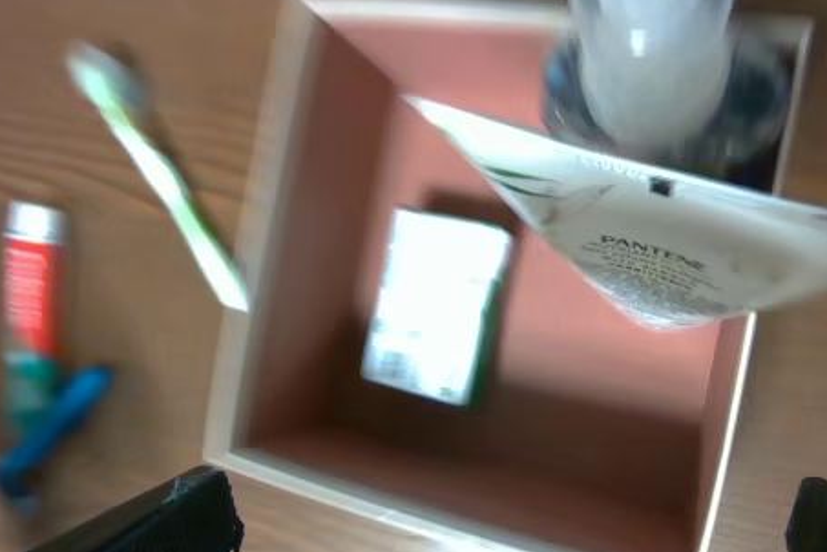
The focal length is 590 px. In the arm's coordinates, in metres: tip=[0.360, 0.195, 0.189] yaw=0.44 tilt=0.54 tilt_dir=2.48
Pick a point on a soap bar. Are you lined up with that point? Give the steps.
Soap bar: pixel (433, 320)
Going straight down, the gripper lands at: (613, 399)
Error right in the picture ~ -0.082 m
Error up in the picture ~ 0.037 m
Picture right, in the arm's axes = (cos(yaw), sin(yaw)) = (cos(0.44), sin(0.44)) = (0.905, 0.426)
Picture up, in the arm's axes = (-sin(yaw), cos(yaw)) = (-0.426, 0.905)
Move = error right * picture right + error up * picture up = -0.082 * (0.905, 0.426) + 0.037 * (-0.426, 0.905) = (-0.090, -0.001) m
Target = tip + move = (0.360, 0.195) + (-0.090, -0.001) = (0.270, 0.194) m
Length of the move = sqrt((-0.090)**2 + (-0.001)**2) = 0.090 m
Lined up (within 0.02 m)? 0.090 >= 0.02, so no
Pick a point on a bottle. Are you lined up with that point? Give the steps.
Bottle: pixel (665, 83)
Going straight down, the gripper lands at: (613, 399)
Error right in the picture ~ 0.026 m
Error up in the picture ~ 0.092 m
Picture right, in the arm's axes = (cos(yaw), sin(yaw)) = (cos(0.44), sin(0.44)) = (0.905, 0.426)
Picture up, in the arm's axes = (-sin(yaw), cos(yaw)) = (-0.426, 0.905)
Move = error right * picture right + error up * picture up = 0.026 * (0.905, 0.426) + 0.092 * (-0.426, 0.905) = (-0.016, 0.094) m
Target = tip + move = (0.360, 0.195) + (-0.016, 0.094) = (0.344, 0.289) m
Length of the move = sqrt((-0.016)**2 + 0.094**2) = 0.095 m
Lined up (within 0.02 m)? 0.095 >= 0.02, so no
